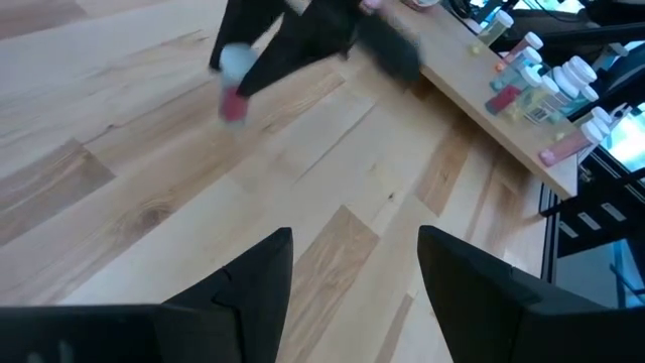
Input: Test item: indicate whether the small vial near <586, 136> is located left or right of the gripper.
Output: Right
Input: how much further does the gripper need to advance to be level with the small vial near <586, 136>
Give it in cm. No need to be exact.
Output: About 27cm
